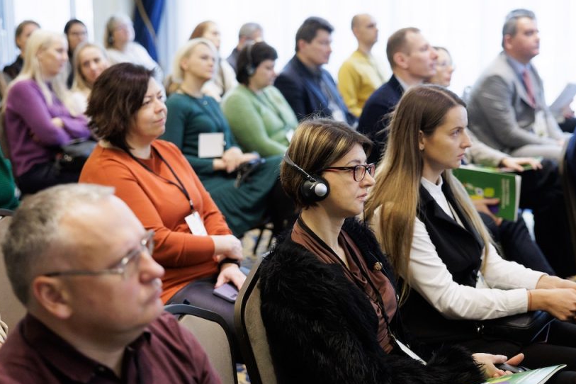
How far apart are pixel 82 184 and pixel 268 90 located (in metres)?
3.77

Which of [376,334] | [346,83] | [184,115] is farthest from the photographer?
[346,83]

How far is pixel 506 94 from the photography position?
4.74 meters

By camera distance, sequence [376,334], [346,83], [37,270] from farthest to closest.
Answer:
[346,83]
[376,334]
[37,270]

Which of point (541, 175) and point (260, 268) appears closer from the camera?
point (260, 268)

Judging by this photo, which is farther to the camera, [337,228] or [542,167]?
[542,167]

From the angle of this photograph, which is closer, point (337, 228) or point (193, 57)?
point (337, 228)

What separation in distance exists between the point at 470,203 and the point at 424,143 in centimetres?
31

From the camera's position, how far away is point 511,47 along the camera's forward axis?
196 inches

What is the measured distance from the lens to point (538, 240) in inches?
167

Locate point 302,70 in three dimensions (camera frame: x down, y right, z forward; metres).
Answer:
(-0.88, 0.11, 5.47)

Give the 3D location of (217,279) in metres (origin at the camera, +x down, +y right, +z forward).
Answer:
(0.33, -0.26, 2.81)

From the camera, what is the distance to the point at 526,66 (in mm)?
5074

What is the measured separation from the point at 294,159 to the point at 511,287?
1042mm

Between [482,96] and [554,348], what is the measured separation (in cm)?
280

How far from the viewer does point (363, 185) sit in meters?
1.99

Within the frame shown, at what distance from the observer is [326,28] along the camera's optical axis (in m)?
5.48

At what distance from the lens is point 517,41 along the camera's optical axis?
16.2ft

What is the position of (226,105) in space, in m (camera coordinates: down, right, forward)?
(-0.54, -0.39, 4.72)

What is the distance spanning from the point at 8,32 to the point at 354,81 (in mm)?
5216

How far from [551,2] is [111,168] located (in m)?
5.61

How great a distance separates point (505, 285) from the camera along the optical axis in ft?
8.57

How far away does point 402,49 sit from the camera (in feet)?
14.3
